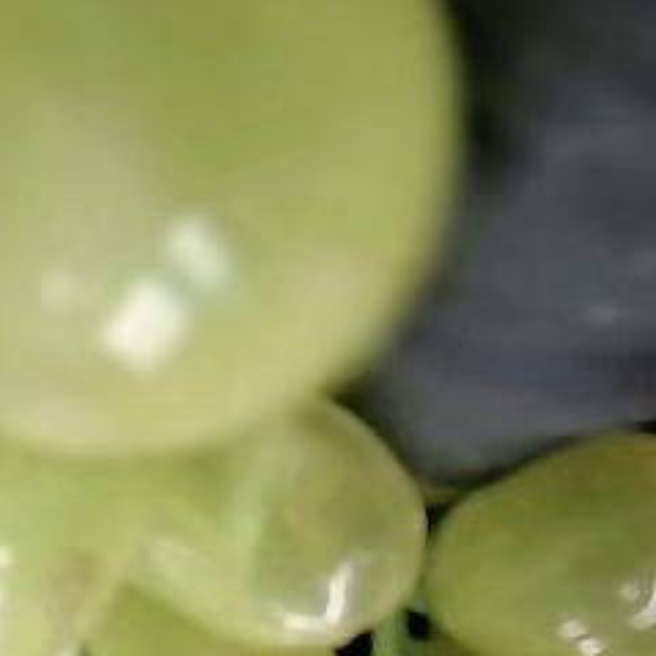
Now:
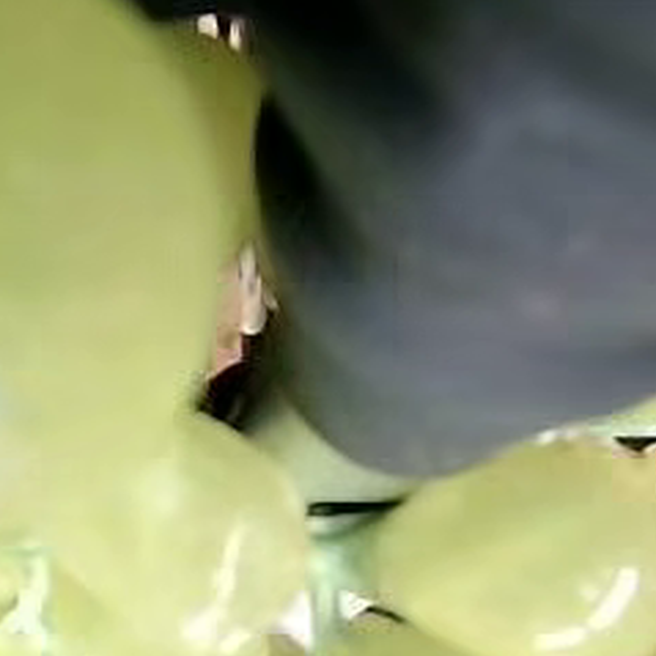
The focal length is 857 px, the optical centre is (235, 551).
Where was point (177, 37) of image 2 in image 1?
moved
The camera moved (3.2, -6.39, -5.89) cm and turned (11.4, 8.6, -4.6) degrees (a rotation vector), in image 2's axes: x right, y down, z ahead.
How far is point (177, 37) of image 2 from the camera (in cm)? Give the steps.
Match in image 1: it moved, so can't triangulate
Estimated depth ≈ 6.2 cm
